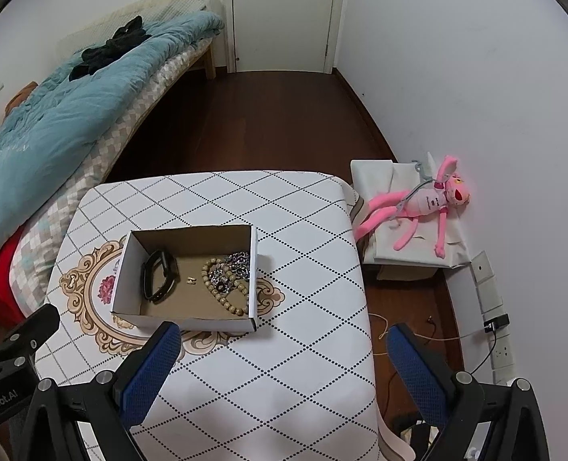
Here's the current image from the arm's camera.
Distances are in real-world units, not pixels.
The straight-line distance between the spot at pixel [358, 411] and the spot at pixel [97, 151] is 80.3 cm.
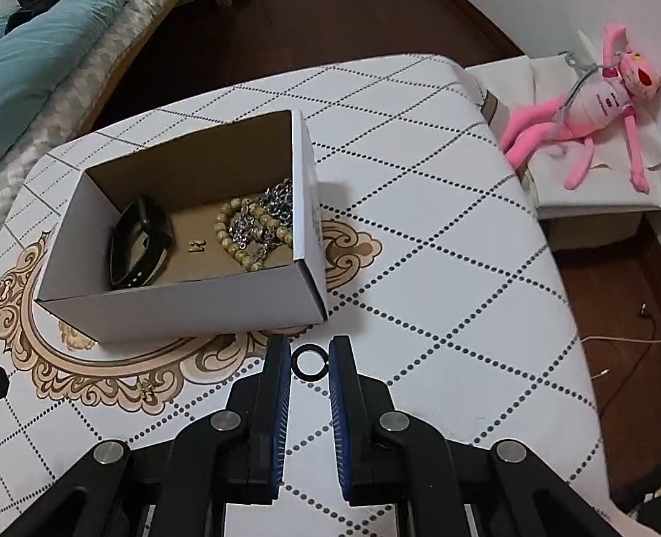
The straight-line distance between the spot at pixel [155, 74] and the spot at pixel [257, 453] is 174.0 cm.
